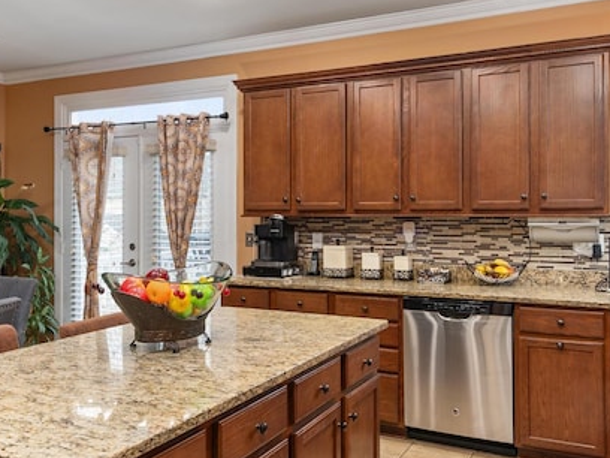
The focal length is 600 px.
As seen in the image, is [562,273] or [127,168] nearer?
[562,273]

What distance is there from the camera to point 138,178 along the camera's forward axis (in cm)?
518

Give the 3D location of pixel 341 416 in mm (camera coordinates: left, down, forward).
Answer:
(-128, 666, 2157)

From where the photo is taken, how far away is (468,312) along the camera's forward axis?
3.48 m

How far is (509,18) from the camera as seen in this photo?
3.94 metres

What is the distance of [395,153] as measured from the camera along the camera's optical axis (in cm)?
394

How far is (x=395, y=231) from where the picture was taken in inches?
168

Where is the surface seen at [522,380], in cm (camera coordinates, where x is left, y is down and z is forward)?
(-119, 83, 339)

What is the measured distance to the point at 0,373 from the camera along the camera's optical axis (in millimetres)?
1660

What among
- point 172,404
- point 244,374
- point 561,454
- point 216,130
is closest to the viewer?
point 172,404

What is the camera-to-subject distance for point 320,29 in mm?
4410

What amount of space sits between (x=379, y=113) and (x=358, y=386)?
217 centimetres

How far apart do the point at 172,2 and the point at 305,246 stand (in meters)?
1.95

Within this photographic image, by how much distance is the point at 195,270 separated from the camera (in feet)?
7.41

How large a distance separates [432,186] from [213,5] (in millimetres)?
1855

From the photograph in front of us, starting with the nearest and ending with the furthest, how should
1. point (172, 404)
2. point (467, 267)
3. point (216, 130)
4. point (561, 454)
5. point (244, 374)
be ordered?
1. point (172, 404)
2. point (244, 374)
3. point (561, 454)
4. point (467, 267)
5. point (216, 130)

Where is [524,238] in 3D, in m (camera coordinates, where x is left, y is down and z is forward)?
(-1.38, 0.06, 3.91)

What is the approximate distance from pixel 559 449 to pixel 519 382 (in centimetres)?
39

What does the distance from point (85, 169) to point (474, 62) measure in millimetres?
3363

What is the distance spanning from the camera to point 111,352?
6.34 feet

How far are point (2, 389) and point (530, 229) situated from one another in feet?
10.6

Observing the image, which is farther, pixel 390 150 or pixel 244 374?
pixel 390 150

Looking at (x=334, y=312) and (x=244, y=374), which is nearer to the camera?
(x=244, y=374)
